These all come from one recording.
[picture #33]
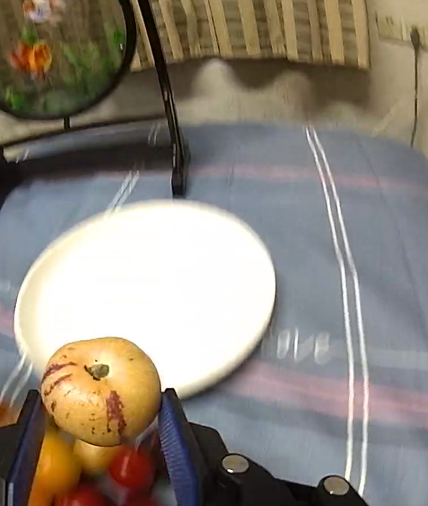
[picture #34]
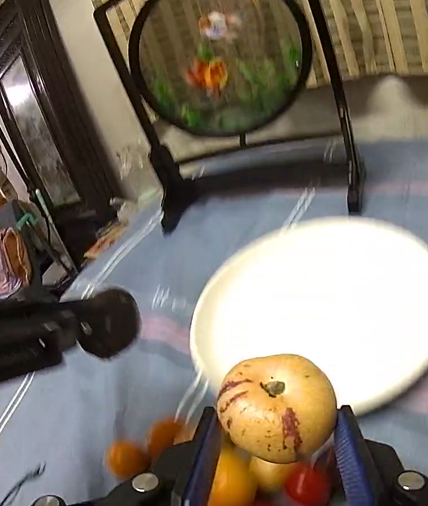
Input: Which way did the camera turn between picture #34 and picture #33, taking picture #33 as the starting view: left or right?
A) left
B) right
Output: A
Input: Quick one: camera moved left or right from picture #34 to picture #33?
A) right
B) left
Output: A
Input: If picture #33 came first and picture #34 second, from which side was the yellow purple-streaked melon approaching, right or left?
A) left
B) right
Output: A
